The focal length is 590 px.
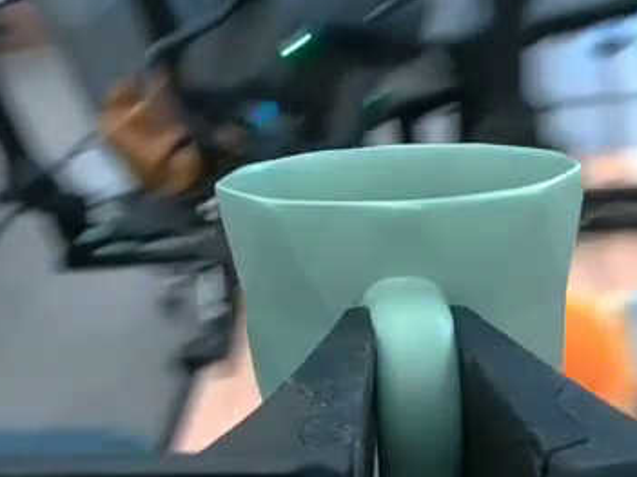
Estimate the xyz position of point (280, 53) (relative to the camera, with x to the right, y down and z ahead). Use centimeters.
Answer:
(-1.9, -9.6, 30.9)

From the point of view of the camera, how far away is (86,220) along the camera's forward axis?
2.582ft

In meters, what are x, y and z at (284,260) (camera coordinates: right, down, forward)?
(-0.007, 0.004, 0.118)

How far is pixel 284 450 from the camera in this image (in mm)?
60

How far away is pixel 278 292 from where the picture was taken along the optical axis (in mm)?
122

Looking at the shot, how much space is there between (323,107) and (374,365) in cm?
28.1

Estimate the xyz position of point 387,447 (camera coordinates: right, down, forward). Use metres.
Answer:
(0.011, 0.031, 0.089)

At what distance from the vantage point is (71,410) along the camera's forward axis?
4.609 ft

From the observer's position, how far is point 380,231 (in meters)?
0.108

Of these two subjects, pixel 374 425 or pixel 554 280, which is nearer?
pixel 374 425

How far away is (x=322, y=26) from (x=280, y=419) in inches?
11.29

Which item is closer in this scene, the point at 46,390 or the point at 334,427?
the point at 334,427

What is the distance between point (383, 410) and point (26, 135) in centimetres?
77.2

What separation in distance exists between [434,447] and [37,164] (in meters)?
0.740

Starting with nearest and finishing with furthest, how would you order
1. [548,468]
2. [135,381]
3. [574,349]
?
[548,468] < [574,349] < [135,381]

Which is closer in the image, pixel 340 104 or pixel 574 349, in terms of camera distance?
pixel 574 349

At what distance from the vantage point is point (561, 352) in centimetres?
14.0

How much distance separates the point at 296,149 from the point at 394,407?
298mm

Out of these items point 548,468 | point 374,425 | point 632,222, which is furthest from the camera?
point 632,222

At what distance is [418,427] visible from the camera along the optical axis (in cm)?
8.7

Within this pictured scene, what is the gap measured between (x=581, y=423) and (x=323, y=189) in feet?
0.407

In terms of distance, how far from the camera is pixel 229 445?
6.1 centimetres

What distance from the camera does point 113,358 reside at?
1518 mm
